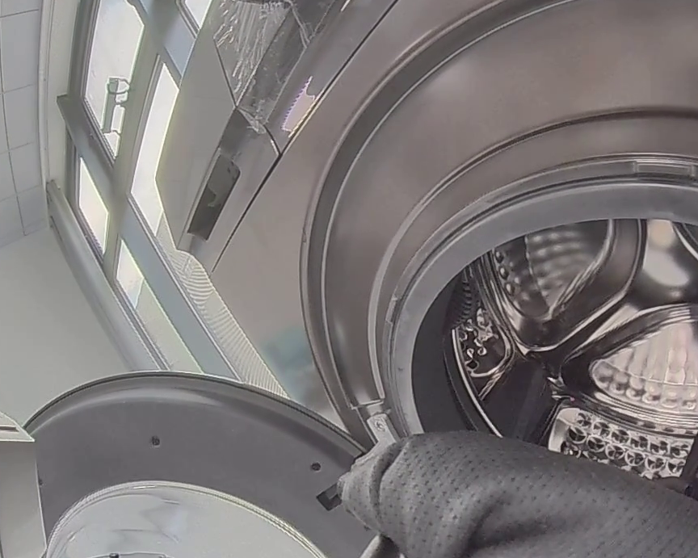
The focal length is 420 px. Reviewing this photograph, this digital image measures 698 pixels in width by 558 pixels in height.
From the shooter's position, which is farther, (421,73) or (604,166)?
(421,73)

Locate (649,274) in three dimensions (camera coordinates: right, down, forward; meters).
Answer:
(0.316, -0.007, 0.374)

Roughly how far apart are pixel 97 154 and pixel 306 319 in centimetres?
305.7

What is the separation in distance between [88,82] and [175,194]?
9.663ft

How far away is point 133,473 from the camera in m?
0.311

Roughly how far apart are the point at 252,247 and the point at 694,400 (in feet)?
1.746

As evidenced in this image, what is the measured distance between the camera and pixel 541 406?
0.500m

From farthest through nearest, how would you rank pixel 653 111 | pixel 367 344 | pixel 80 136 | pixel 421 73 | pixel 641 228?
pixel 80 136 → pixel 641 228 → pixel 367 344 → pixel 421 73 → pixel 653 111

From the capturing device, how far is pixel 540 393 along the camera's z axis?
1.662 feet

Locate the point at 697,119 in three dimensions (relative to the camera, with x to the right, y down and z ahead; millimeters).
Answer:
(118, -58, 109)

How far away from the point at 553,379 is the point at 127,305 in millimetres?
3837

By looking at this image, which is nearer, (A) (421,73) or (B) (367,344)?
(A) (421,73)

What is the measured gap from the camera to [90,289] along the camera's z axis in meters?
3.554

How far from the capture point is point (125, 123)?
7.336ft

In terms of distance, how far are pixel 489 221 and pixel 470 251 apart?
2.0cm

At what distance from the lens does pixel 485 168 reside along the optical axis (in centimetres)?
17.9

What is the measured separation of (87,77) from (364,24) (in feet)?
10.361

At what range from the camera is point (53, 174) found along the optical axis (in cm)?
348.3

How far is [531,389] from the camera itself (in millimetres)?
495

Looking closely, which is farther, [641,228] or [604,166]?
[641,228]

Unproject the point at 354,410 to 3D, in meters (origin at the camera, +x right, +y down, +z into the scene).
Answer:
(0.003, 0.113, 0.354)

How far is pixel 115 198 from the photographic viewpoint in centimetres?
275.6

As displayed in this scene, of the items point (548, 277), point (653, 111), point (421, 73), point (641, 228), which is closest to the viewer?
point (653, 111)
